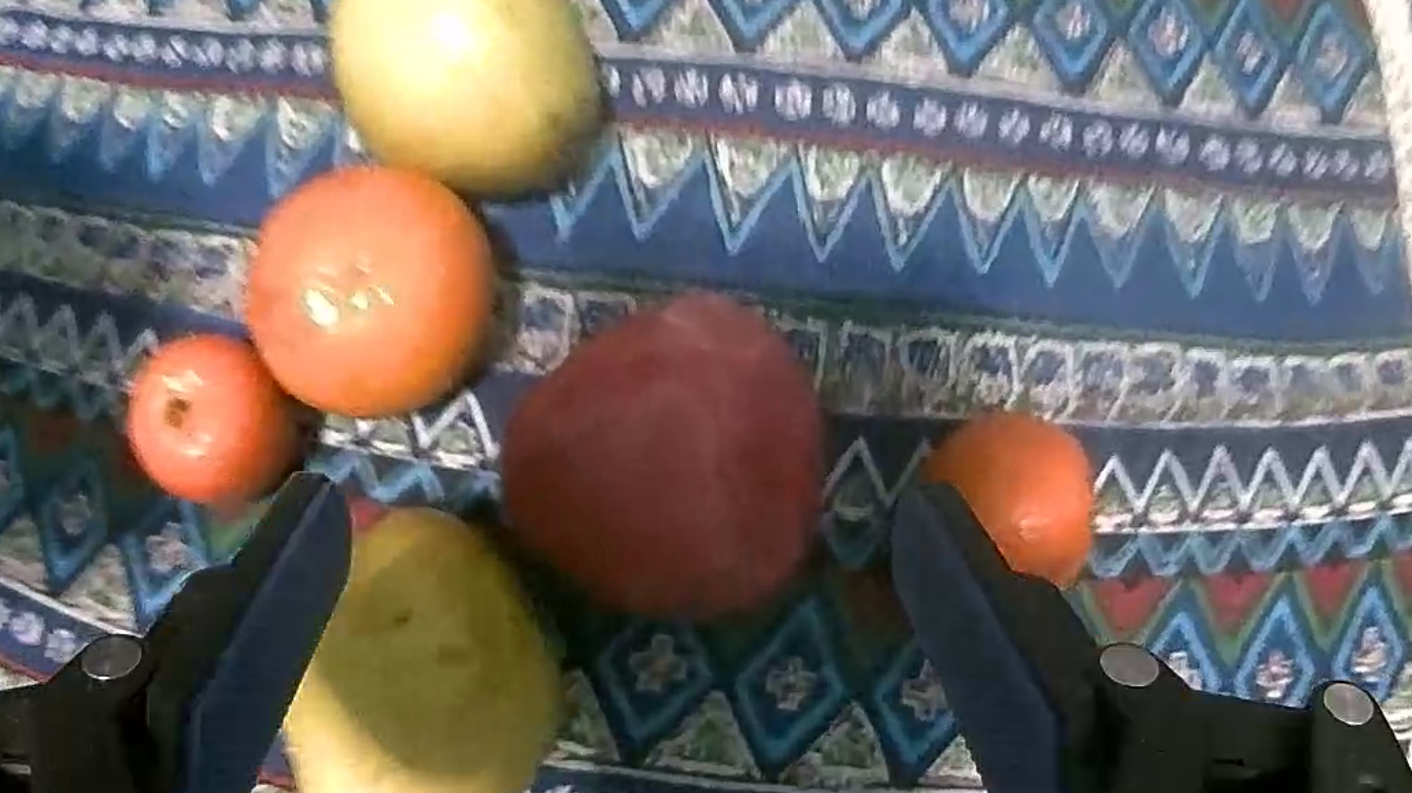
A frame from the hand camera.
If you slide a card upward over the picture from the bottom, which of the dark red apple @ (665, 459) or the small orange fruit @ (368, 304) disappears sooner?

the dark red apple

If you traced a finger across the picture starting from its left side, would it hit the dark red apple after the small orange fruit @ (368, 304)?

yes

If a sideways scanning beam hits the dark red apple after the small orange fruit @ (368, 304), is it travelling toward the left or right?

right

